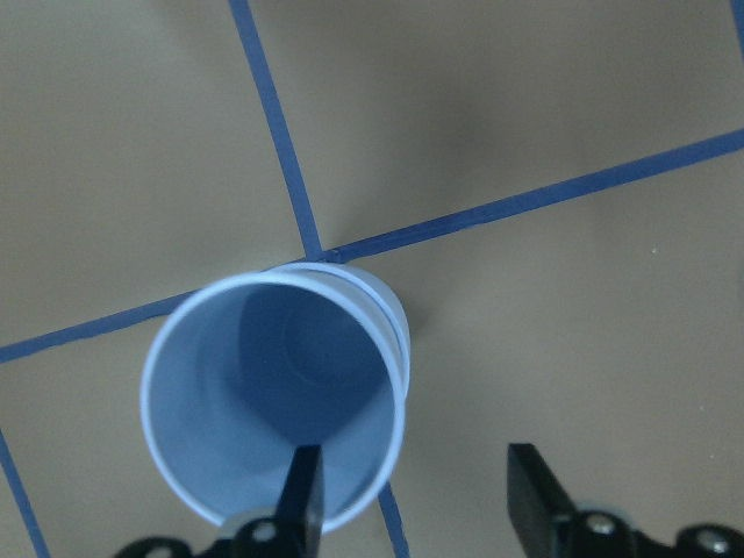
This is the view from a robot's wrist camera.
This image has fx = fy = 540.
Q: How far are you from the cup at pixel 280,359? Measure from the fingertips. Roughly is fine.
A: 15 centimetres.
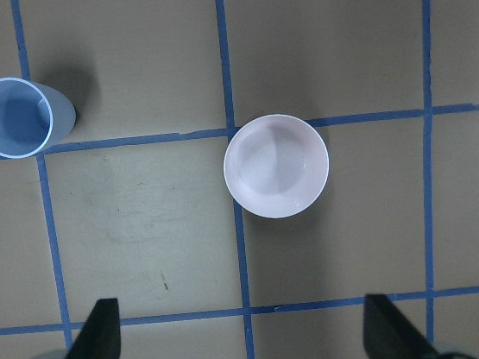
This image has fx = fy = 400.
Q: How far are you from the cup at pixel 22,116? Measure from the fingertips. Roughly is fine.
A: 40 centimetres.
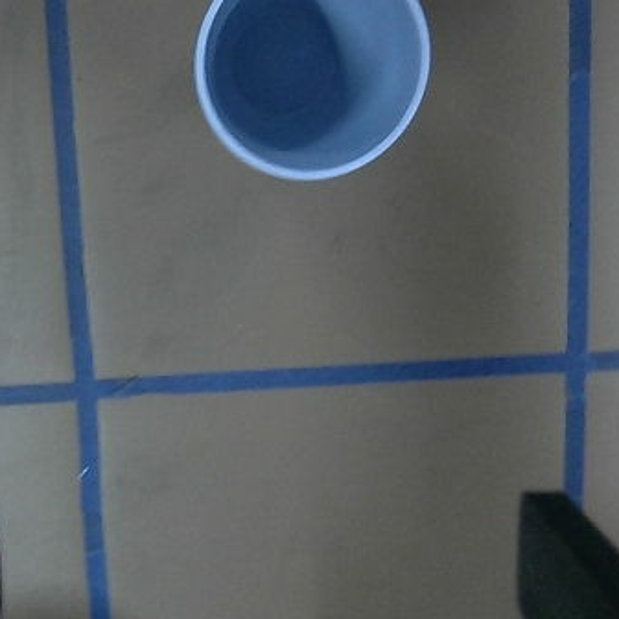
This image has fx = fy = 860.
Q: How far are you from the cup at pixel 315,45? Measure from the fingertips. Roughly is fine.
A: 27 centimetres.
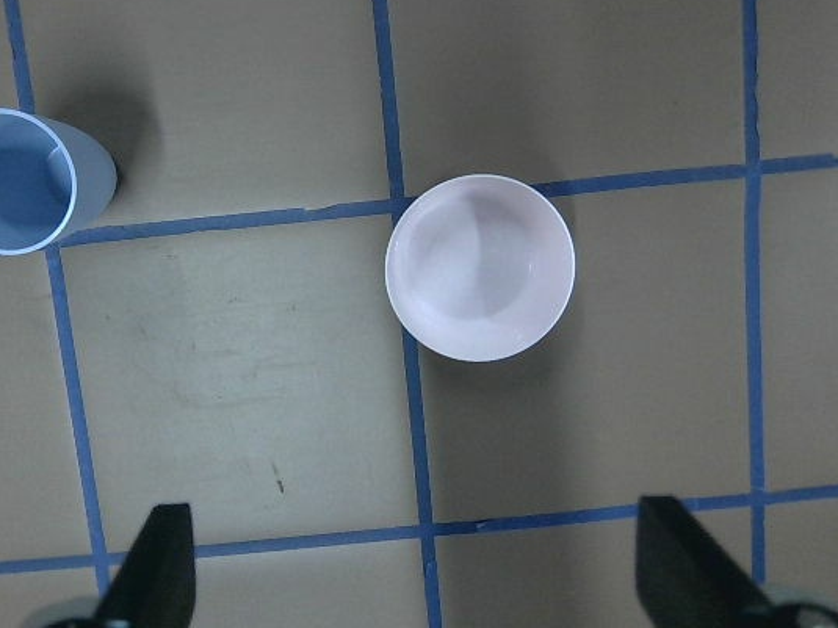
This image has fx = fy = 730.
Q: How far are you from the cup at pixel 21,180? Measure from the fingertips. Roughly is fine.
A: 40 centimetres.
